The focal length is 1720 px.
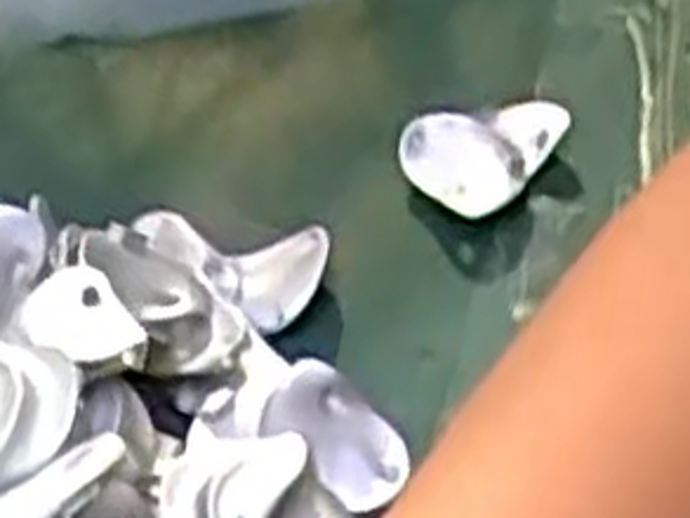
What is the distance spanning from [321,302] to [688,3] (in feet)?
0.483

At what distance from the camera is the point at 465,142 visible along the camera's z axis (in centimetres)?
43.6

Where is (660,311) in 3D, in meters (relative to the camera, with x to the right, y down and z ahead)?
(0.053, 0.009, 0.293)

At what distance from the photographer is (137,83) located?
46.0cm

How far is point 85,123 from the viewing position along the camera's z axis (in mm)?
457

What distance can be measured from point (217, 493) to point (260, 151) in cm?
12.5

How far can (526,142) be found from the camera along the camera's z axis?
44.0 centimetres

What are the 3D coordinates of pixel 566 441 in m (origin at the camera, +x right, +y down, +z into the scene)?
(0.035, 0.029, 0.272)

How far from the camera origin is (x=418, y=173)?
0.434 m

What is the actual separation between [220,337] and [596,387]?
0.131 m

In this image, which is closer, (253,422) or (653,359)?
(653,359)

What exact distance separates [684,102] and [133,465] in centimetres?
19.6

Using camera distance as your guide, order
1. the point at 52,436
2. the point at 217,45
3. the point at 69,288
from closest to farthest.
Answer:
the point at 52,436 < the point at 69,288 < the point at 217,45

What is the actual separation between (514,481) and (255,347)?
0.459 ft

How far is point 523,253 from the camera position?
420 millimetres

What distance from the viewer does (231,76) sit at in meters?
0.467

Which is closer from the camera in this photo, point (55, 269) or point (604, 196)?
point (55, 269)

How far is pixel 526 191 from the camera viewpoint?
1.425 ft

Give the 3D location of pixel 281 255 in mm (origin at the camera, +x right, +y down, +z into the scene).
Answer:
(-15, -1, 416)

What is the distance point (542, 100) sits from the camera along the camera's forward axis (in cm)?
44.7

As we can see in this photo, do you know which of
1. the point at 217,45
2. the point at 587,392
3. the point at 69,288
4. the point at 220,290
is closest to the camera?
the point at 587,392

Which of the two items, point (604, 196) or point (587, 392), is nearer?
point (587, 392)

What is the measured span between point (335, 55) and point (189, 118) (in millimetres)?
50
